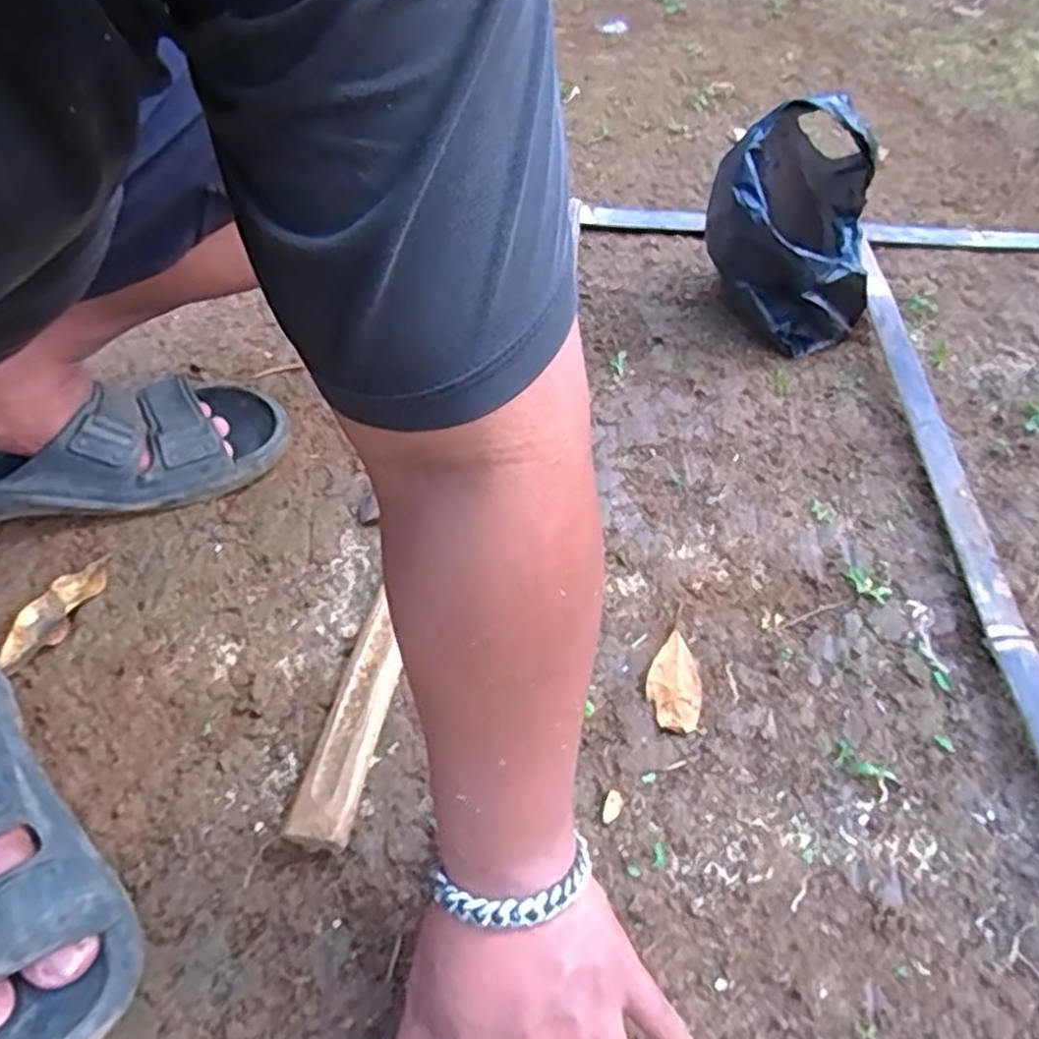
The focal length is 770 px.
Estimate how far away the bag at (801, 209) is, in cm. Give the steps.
Opposite edges: (813, 96), (791, 357)
Real span: about 25.2 cm
Span in the image = sqrt((813 - 791)^2 + (357 - 96)^2) = 262 px
Distance = focal length * real span / span in the image = 770 * 25.2 / 262 = 74.1 cm
